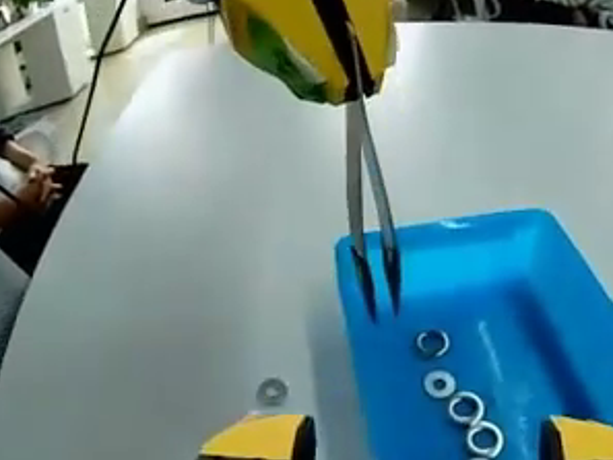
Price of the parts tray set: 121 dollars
Work out how far the loose washer located at (269, 390) is from the camera's viewpoint. In meters, please.
Its depth is about 0.220 m.
How far would I have to move to get from point (541, 298) to the loose washer located at (269, 390) in a straight line? In meters, please.
Estimated: 0.161 m.
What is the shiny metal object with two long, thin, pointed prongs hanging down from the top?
It looks like a pair of metal tweezers.
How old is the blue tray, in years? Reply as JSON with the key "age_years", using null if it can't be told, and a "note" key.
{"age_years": null, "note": "The age of the tray can't be told from the photo."}
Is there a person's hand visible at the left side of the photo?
Yes, a person's hands can be seen at the left side.
Pick the nearer of the container located at (564, 320) and point (300, 254).
It looks like the container located at (564, 320) is nearer.
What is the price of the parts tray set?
The parts tray set costs 121 dollars.
